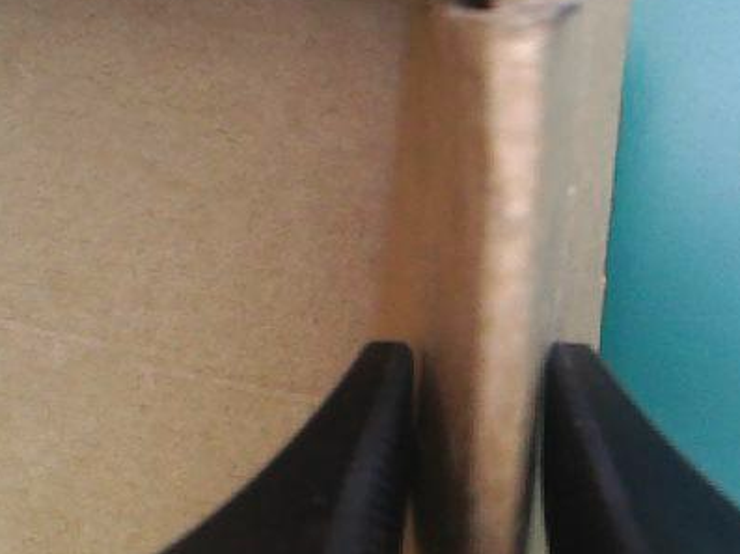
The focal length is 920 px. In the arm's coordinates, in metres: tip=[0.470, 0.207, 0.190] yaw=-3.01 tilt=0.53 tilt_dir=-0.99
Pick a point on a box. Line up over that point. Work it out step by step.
Box: at (205, 144)
Going straight down, the gripper lands at: (477, 409)
Error right in the image ≈ -0.079 m
Error up in the image ≈ 0.046 m
Image right, in the arm's axes = (cos(yaw), sin(yaw)) = (cos(-3.01), sin(-3.01)) = (-0.991, -0.131)
Image up, in the arm's axes = (-sin(yaw), cos(yaw)) = (0.131, -0.991)
Move = error right × image right + error up × image up = -0.079 × (-0.991, -0.131) + 0.046 × (0.131, -0.991) = (0.084, -0.035) m
Target = tip + move = (0.470, 0.207) + (0.084, -0.035) = (0.554, 0.172) m
Length of the move = √(0.084² + (-0.035)²) = 0.091 m
Lined up already (within 0.02 m)? 0.091 ≥ 0.02, so no
